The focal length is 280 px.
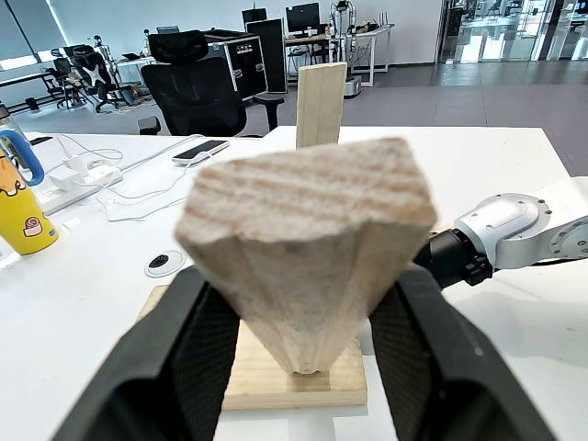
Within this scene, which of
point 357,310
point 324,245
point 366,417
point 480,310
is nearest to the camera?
point 324,245

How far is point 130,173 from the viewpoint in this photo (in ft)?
2.380

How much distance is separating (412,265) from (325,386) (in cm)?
18.7

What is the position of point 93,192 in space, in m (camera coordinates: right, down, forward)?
(-0.486, -0.112, 0.656)

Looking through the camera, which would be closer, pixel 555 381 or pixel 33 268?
pixel 555 381

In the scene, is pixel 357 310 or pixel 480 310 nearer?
pixel 357 310

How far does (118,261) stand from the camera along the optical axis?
1.428ft

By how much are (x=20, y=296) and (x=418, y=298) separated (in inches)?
21.73

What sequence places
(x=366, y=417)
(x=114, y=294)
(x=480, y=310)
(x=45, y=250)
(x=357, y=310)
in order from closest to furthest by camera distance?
(x=357, y=310), (x=366, y=417), (x=480, y=310), (x=114, y=294), (x=45, y=250)

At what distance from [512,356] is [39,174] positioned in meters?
0.761

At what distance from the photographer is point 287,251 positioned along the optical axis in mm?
53

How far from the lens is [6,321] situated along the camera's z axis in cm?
36.3

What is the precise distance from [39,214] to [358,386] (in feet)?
1.928

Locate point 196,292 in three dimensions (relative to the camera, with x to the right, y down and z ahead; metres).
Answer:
(-0.025, 0.013, 0.066)

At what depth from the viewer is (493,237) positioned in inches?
8.78

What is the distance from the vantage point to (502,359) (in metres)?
0.052

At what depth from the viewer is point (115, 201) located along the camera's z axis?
0.605 meters

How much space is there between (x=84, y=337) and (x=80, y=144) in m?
0.988

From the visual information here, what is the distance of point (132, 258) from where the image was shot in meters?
0.435

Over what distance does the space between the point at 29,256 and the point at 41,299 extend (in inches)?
5.87

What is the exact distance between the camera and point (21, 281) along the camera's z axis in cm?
42.8

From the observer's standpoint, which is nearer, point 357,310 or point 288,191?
point 288,191

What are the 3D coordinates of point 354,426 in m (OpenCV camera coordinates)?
(0.043, 0.148, 0.220)
